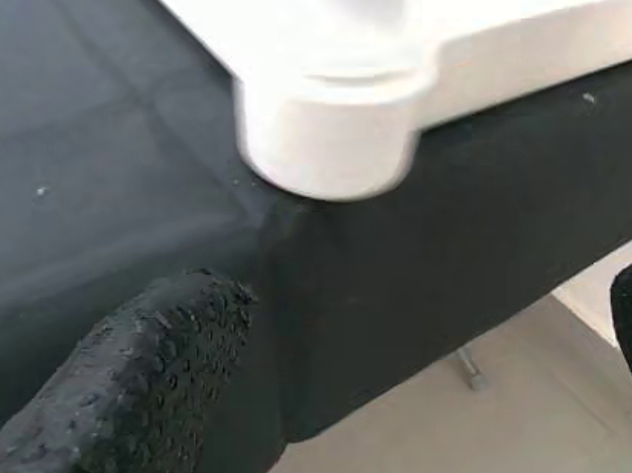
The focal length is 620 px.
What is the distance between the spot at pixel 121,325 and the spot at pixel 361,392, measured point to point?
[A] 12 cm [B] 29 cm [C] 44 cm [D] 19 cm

D

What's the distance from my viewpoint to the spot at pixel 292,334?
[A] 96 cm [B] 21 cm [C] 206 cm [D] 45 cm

B

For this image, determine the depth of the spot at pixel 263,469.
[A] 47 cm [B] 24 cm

B

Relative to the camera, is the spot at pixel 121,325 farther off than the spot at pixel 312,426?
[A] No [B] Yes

A

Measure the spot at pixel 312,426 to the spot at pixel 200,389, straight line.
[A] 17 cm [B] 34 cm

A

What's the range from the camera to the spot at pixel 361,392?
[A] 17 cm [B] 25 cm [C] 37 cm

B

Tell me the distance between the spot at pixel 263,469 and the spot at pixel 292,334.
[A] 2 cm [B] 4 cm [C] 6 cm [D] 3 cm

C

